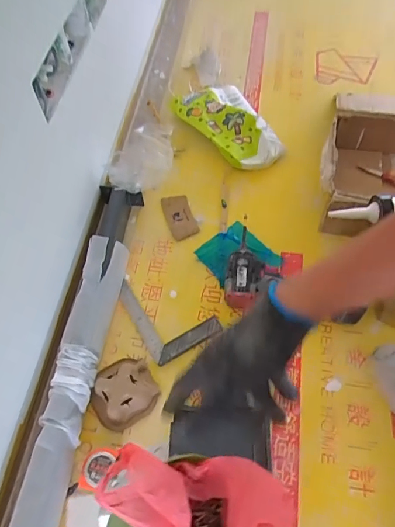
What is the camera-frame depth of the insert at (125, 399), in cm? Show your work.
Edges: (94, 412), (153, 378)
True span across the line of sight ≈ 11.5 cm
Span in the image = sqrt((153 - 94)^2 + (412 - 378)^2) = 68 px
Focal length ≈ 420 px
Depth = focal length * true span / span in the image = 420 * 11.5 / 68 = 71.0 cm
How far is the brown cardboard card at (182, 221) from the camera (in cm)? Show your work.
Edges: (169, 196), (188, 238)
True span across the line of sight ≈ 9.6 cm
Span in the image = sqrt((188 - 169)^2 + (238 - 196)^2) = 46 px
Depth = focal length * true span / span in the image = 420 * 9.6 / 46 = 87.7 cm
